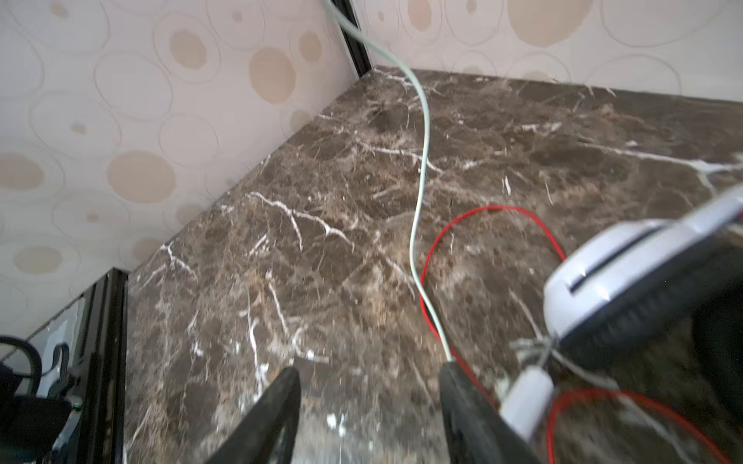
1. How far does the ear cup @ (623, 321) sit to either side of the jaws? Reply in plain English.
Just about 12.8 cm to the right.
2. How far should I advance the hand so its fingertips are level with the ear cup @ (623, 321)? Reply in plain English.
Approximately 3.4 cm.
